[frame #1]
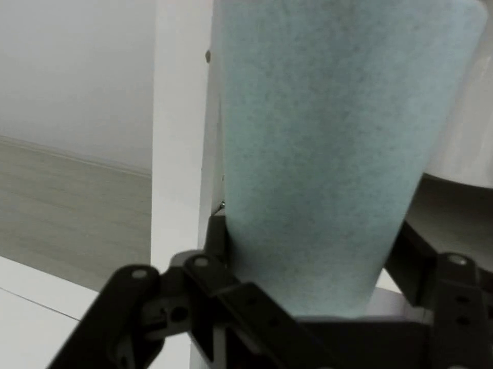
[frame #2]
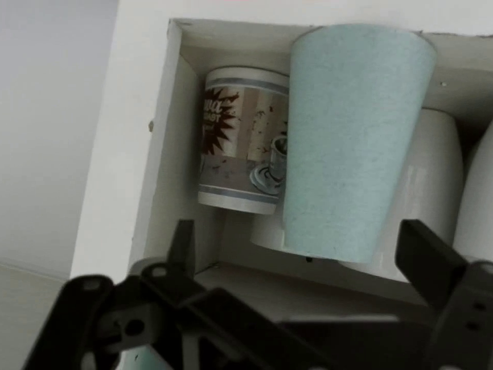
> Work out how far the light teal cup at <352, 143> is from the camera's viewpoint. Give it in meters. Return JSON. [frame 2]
{"result_m": 0.218}
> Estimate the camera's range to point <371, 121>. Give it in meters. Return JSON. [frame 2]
{"result_m": 0.214}
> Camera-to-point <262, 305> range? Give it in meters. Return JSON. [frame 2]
{"result_m": 0.383}
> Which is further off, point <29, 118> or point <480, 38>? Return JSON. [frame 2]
{"result": "point <29, 118>"}
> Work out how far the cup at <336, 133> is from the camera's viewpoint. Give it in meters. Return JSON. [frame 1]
{"result_m": 0.106}
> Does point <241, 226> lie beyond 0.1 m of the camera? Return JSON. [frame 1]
{"result": true}
